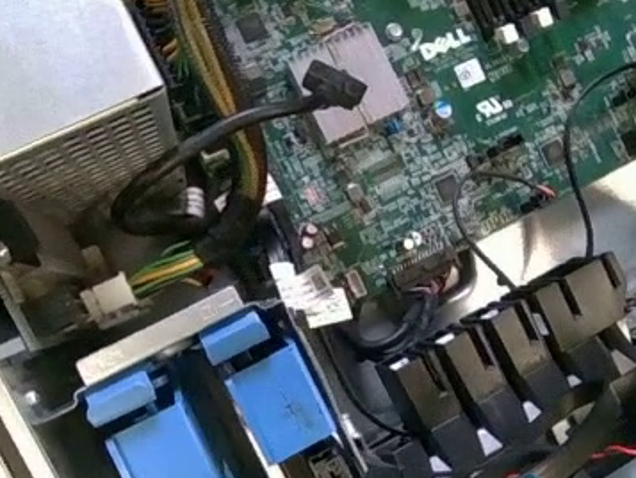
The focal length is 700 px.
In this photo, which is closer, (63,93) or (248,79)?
(63,93)

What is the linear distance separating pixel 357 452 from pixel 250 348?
0.043 meters

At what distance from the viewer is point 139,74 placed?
0.573ft

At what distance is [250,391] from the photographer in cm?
18.1

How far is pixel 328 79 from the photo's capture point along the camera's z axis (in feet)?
0.905

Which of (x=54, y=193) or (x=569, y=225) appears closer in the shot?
(x=54, y=193)

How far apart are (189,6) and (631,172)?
24.7 cm

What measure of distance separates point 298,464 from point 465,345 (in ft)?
0.316

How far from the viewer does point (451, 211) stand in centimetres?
34.1

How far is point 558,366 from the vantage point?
0.264 meters

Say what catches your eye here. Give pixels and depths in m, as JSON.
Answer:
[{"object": "disk", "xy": [284, 402], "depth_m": 0.182}, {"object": "green motherboard", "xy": [546, 79], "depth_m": 0.356}]

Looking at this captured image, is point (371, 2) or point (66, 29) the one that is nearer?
point (66, 29)

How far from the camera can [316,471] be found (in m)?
0.189

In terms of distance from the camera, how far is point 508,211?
347 millimetres

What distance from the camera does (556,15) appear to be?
1.117ft

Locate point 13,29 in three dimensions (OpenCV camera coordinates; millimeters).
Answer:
(-72, -49, 171)

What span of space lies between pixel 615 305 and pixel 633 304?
6.0 centimetres

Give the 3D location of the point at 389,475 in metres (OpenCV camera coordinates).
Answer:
(0.015, 0.049, 0.141)
